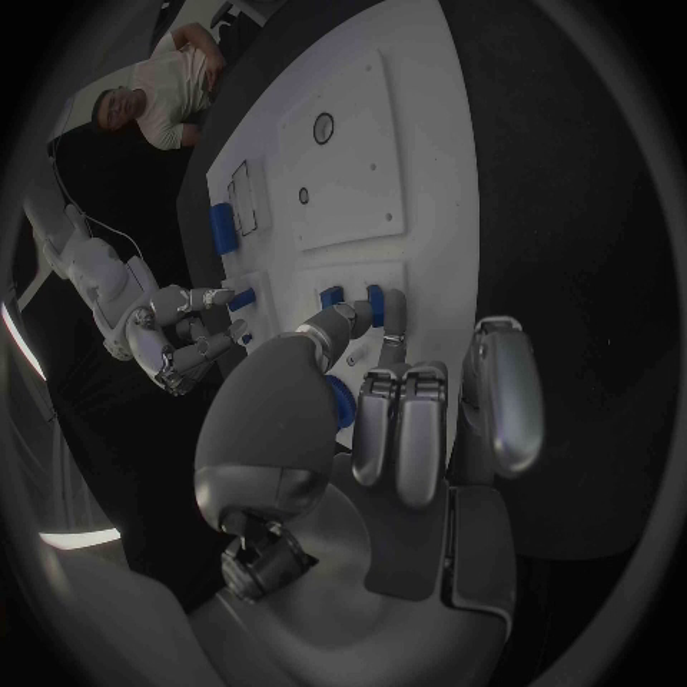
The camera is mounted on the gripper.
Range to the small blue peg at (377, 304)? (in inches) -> 5.4 inches.
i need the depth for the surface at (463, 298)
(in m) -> 0.118 meters.
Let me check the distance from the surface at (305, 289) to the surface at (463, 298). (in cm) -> 14.1 centimeters.
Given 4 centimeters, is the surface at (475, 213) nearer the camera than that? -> No.
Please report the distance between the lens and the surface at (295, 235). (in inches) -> 6.7 inches.
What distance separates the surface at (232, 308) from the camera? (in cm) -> 22.4 centimeters.
